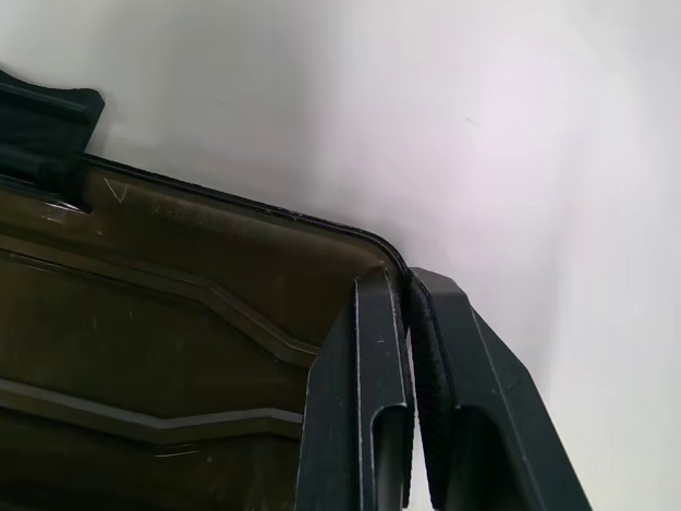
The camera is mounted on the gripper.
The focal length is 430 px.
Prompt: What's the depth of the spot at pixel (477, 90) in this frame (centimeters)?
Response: The distance from the camera to the spot at pixel (477, 90) is 11.3 cm.

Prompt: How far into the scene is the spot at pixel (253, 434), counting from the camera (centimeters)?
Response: The camera is separated from the spot at pixel (253, 434) by 10.1 cm.

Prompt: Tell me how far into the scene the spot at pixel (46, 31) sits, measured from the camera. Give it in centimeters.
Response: From the look of it, the spot at pixel (46, 31) is 10.6 cm from the camera.

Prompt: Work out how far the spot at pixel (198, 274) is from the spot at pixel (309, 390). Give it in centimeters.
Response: The segment joining the spot at pixel (198, 274) and the spot at pixel (309, 390) has a length of 5.0 cm.

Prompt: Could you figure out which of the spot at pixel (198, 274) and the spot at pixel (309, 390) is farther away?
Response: Out of the spot at pixel (198, 274) and the spot at pixel (309, 390), the one further from the camera is the spot at pixel (198, 274).

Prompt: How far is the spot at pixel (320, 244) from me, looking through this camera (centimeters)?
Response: From the lens, the spot at pixel (320, 244) is about 10.3 cm away.

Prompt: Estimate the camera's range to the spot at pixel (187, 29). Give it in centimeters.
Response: The camera is separated from the spot at pixel (187, 29) by 10.8 cm.

